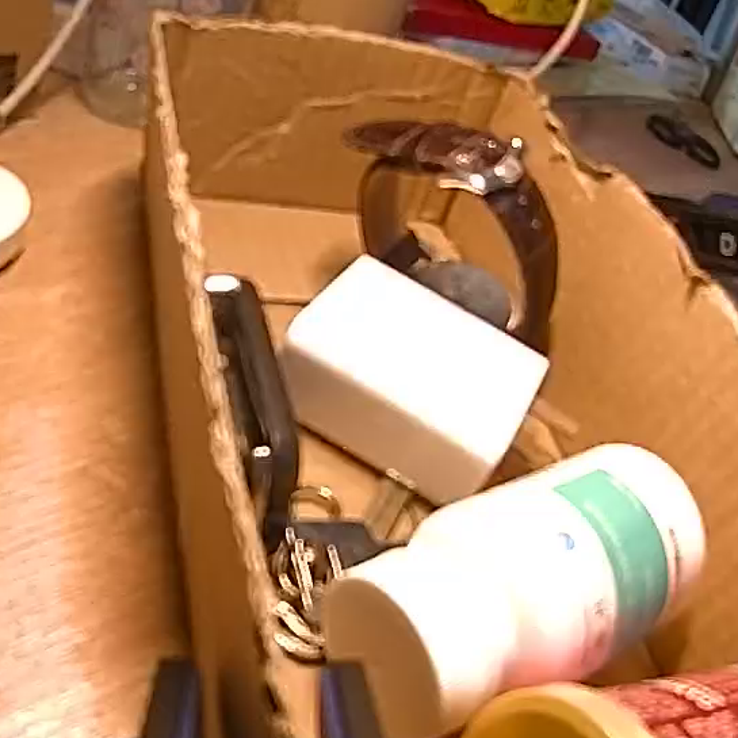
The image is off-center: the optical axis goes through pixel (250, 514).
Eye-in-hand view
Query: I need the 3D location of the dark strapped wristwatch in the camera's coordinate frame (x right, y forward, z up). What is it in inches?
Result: (1.9, 7.6, 3.3)
